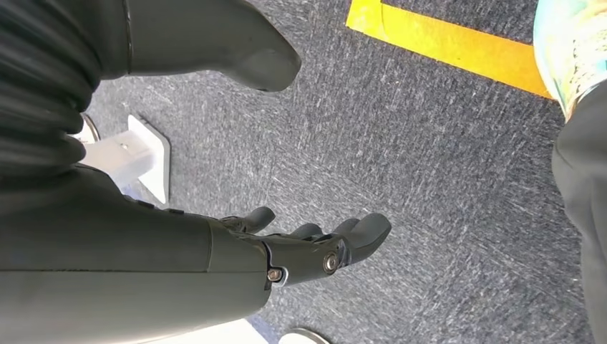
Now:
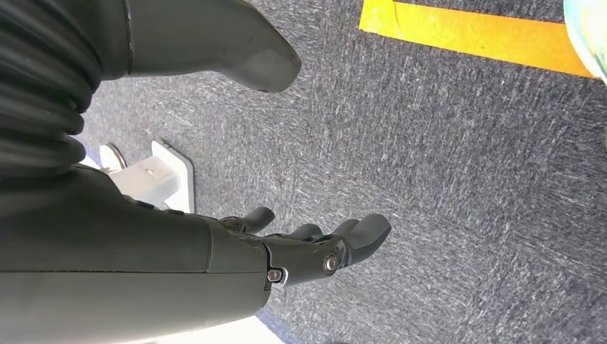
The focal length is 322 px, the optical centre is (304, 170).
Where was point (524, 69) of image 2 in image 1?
[494, 83]
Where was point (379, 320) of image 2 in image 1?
[342, 307]
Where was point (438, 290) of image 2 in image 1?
[398, 282]
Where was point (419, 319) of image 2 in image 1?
[379, 308]
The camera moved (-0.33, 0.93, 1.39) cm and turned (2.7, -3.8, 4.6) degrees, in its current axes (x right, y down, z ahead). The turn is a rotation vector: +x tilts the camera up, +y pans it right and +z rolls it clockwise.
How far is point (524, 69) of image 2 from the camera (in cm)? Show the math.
Match in image 1: (494, 83)
Lens distortion: small
With the camera's turn undone = (494, 83) rotated by (-2.7, 3.8, -4.6) degrees = (514, 80)
Parallax in y = 80 - 69 = 11 px
Pixels from centre = 80 - 170 = -90 px
Depth = (focal length * move down - pixels from centre * move ahead) / parallax = (322 * 0.93 - (-90) * 1.39) / 11 = (299.46 - (-125.1)) / 11 = 424.56 / 11 = 38.6 cm
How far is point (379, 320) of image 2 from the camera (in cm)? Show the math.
Match in image 1: (342, 307)
Lens distortion: small
With the camera's turn undone = (342, 307) rotated by (-2.7, 3.8, -4.6) degrees = (377, 322)
Parallax in x = 377 - 379 = -2 px, too small to triangulate
Depth by eye ~ 62.8 cm
